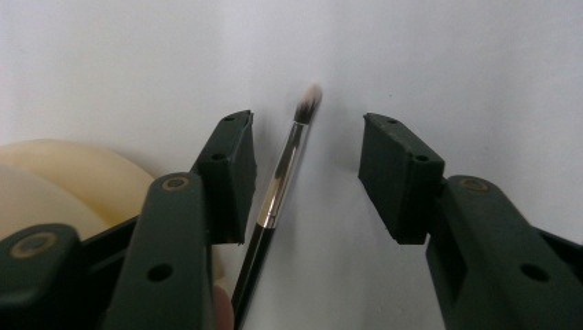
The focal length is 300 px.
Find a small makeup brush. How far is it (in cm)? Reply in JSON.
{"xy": [308, 105], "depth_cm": 10.7}
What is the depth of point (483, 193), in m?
0.07
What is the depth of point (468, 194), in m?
0.07
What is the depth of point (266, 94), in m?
0.11
